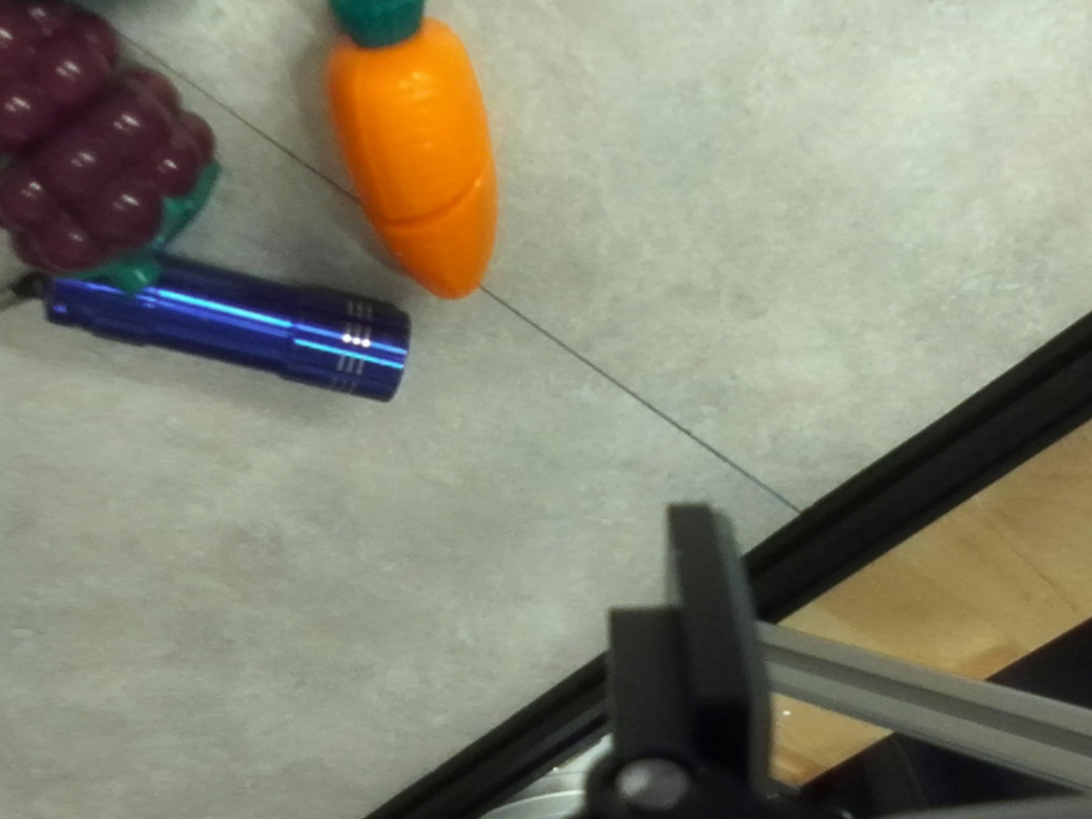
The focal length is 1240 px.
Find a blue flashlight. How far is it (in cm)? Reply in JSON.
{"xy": [243, 327], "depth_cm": 31.2}
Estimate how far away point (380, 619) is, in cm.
43.3
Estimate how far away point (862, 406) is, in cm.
39.2
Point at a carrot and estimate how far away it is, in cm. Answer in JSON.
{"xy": [422, 143], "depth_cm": 27.1}
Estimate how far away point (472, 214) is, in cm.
29.0
